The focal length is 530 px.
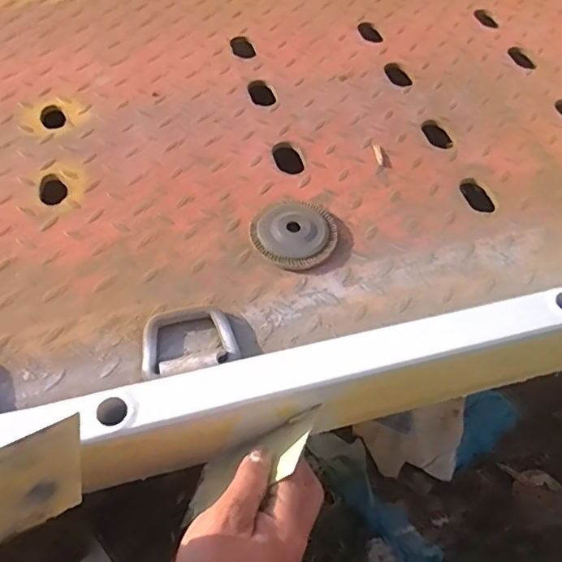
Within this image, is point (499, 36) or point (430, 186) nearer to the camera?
point (430, 186)

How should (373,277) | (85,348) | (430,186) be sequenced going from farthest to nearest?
(430,186)
(373,277)
(85,348)

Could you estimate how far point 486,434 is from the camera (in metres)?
1.516

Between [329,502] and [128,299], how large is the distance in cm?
102.3

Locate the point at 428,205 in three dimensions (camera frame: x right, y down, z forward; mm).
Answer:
(169, -87, 606)

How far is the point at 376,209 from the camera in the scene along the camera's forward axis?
59.9 cm

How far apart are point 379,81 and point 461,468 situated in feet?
3.752

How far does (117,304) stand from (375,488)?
1.124 m

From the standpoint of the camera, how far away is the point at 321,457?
1.454 meters

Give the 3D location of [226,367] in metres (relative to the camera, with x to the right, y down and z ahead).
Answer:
(-0.043, 0.069, 0.424)

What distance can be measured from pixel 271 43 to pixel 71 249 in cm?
44.2

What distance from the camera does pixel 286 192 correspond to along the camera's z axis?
0.606 meters

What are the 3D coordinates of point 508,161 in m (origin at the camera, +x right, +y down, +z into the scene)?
(0.282, -0.148, 0.654)

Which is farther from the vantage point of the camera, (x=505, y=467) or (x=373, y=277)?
(x=505, y=467)

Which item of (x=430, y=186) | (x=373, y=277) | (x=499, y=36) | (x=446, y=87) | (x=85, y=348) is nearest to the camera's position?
(x=85, y=348)

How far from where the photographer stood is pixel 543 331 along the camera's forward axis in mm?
456

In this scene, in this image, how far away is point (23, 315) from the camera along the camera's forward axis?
19.63 inches

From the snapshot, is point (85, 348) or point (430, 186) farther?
point (430, 186)

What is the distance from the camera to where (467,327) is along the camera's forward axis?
45.3cm

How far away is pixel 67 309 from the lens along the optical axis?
50.3 cm

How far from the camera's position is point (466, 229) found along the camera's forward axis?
1.928 feet

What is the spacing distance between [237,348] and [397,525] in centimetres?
107.9

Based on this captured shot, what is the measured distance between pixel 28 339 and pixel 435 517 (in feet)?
4.093
